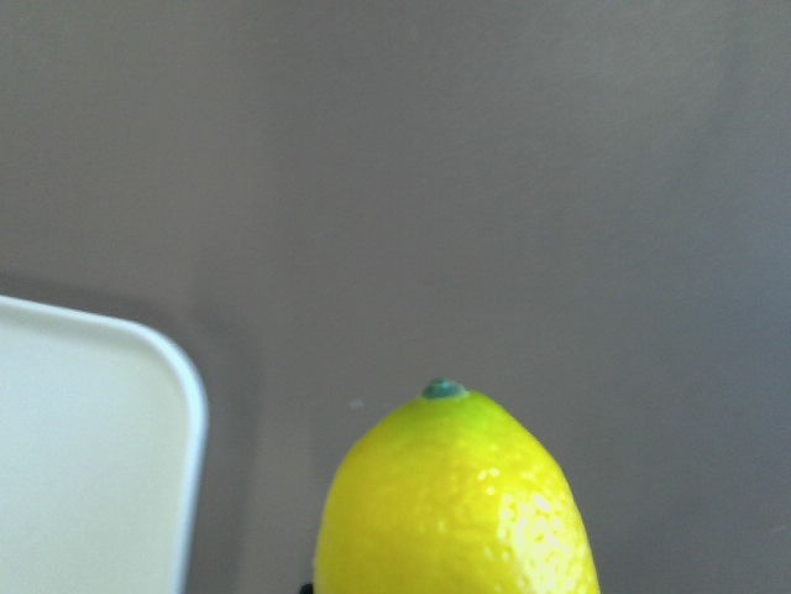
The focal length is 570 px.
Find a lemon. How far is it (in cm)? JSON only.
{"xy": [449, 501], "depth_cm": 10.6}
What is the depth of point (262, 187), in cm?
21.2
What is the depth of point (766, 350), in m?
0.186
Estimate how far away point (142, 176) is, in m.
0.218
